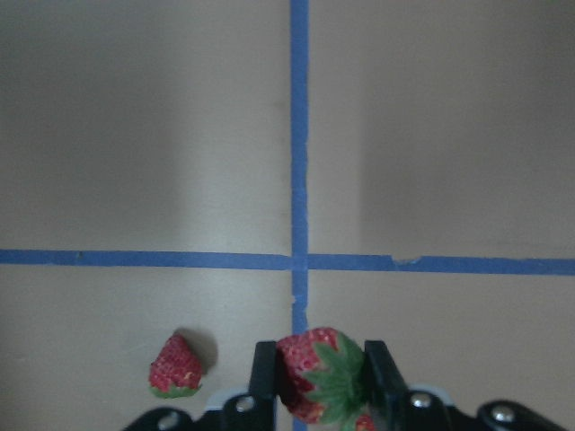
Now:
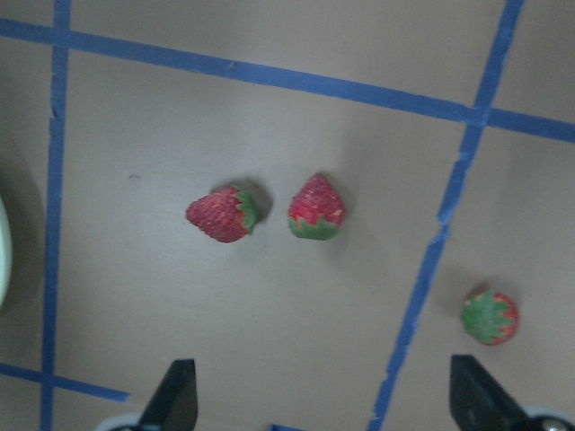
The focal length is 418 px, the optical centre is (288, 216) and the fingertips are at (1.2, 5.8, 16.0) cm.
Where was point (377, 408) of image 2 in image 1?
out of view
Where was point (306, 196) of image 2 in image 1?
[158, 364]
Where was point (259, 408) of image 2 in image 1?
out of view
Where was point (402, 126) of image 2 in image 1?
[236, 281]
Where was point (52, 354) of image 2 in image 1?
out of view
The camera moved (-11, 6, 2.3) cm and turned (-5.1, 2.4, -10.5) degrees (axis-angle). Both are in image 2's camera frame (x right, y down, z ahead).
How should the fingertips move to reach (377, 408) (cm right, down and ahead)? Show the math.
In image 1: out of view, so can't triangulate
Depth by eye ≈ 28.5 cm
Right of the camera = (x - centre x) · depth / focal length = (377 - 288) · 28.5 / 418 = 6.1 cm
Down from the camera = (y - centre y) · depth / focal length = (408 - 216) · 28.5 / 418 = 13.1 cm
Offset = (right, down, depth) - fingertips = (6.1, 13.1, 28.5) - (1.2, 5.8, 16.0) = (4.9, 7.3, 12.5) cm
Between the fingers? no
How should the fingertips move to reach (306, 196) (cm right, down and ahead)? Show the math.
In image 1: (158, 364)
Lens distortion: small
Corrected for the turn = (158, 364) rotated by (5.1, -2.4, 10.5) degrees = (121, 298)
Disparity in x = 121 - 306 = -185 px
Pixels from centre = 121 - 288 = -167 px
Depth = (focal length · move right - pixels from centre · move ahead) / disparity = (418 · (-11) - (-167) · 2.3) / (-185) = (-4598 - (-384.1)) / (-185) = -4213.9 / (-185) = 22.8 cm
Right of the camera = (x - centre x) · depth / focal length = (306 - 288) · 22.8 / 418 = 1.0 cm
Down from the camera = (y - centre y) · depth / focal length = (196 - 216) · 22.8 / 418 = -1.1 cm
Offset = (right, down, depth) - fingertips = (1.0, -1.1, 22.8) - (1.2, 5.8, 16.0) = (-0.2, -6.9, 6.8) cm
Between the fingers? no
